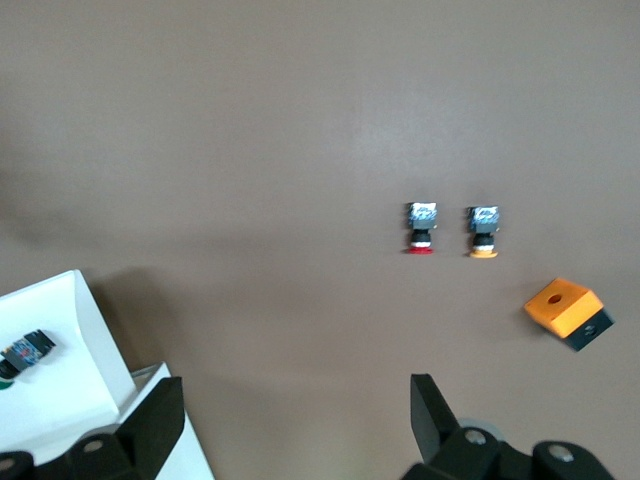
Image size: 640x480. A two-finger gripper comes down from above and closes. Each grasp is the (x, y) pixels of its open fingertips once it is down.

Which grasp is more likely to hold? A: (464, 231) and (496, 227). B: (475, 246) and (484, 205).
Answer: A

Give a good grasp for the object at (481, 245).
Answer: [[482, 201], [483, 259]]

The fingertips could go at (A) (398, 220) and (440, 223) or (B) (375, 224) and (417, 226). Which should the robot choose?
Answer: A

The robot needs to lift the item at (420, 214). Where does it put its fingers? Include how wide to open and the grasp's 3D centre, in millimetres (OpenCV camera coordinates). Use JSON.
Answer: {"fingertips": [[402, 227], [436, 227]], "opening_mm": 54, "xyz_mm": [148, -21, 590]}

